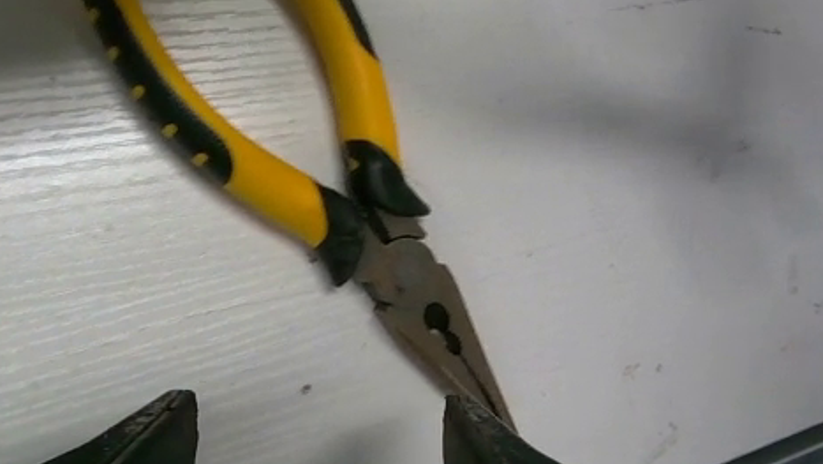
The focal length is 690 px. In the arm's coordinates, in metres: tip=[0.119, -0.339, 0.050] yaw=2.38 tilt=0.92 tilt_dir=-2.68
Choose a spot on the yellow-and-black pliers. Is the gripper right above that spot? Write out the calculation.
Yellow-and-black pliers: at (367, 235)
Going straight down, the gripper lands at: (267, 389)
Gap right in the picture ~ 0.023 m
Gap up in the picture ~ 0.040 m
Picture right, in the arm's axes = (cos(yaw), sin(yaw)) = (cos(2.38), sin(2.38)) = (-0.724, 0.690)
Picture up, in the arm's axes = (-sin(yaw), cos(yaw)) = (-0.690, -0.724)
Move = gap right * picture right + gap up * picture up = 0.023 * (-0.724, 0.690) + 0.040 * (-0.690, -0.724) = (-0.044, -0.013) m
Target = tip + move = (0.119, -0.339) + (-0.044, -0.013) = (0.075, -0.352) m
Distance to move = sqrt((-0.044)**2 + (-0.013)**2) = 0.046 m
Lined up (within 0.02 m)? 0.046 >= 0.02, so no
